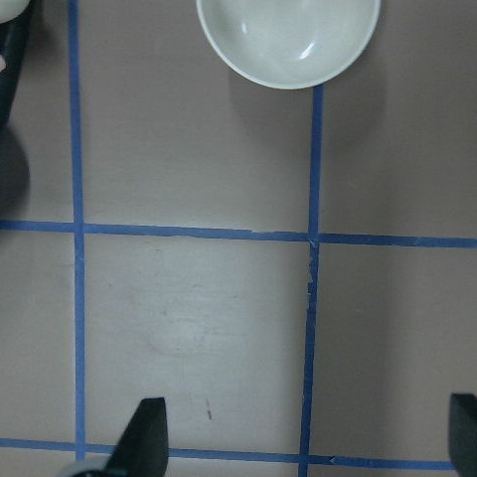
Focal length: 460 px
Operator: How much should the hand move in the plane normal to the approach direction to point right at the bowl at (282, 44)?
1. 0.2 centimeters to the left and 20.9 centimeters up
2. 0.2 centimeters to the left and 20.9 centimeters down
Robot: 1. 0.2 centimeters to the left and 20.9 centimeters up
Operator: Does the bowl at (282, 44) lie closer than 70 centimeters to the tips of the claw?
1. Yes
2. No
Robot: 1. Yes
